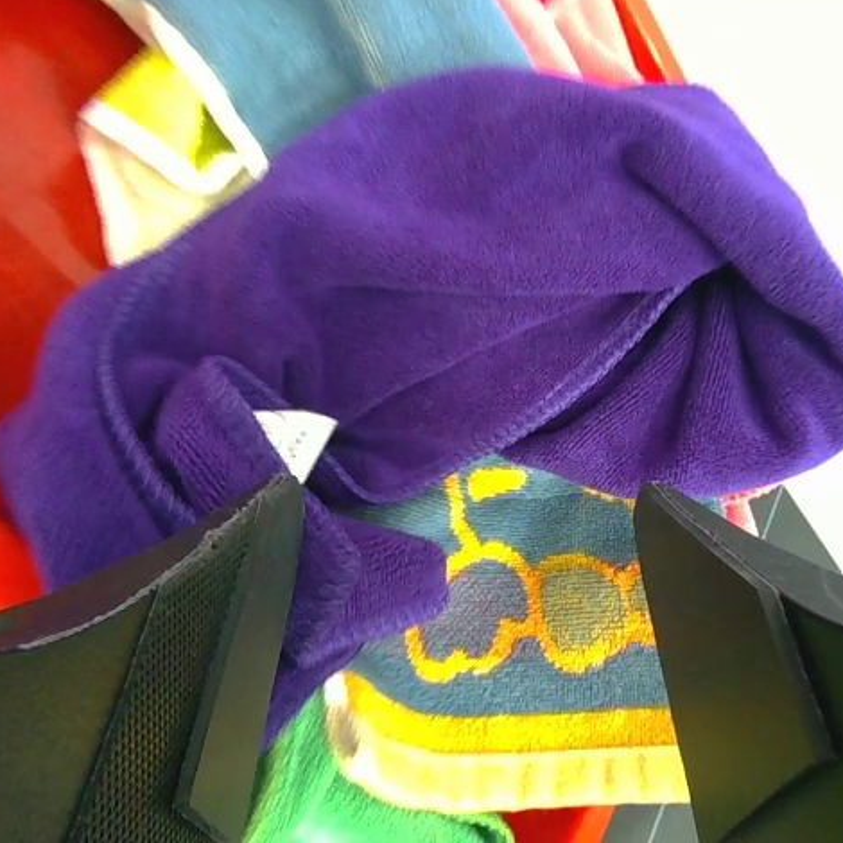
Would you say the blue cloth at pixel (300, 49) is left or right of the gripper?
left
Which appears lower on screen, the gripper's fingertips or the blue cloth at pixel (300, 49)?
the gripper's fingertips
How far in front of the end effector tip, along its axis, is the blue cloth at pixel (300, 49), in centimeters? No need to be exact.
13
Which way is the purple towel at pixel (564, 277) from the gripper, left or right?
right
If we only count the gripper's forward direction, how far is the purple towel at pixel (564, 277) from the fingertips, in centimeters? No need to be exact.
7
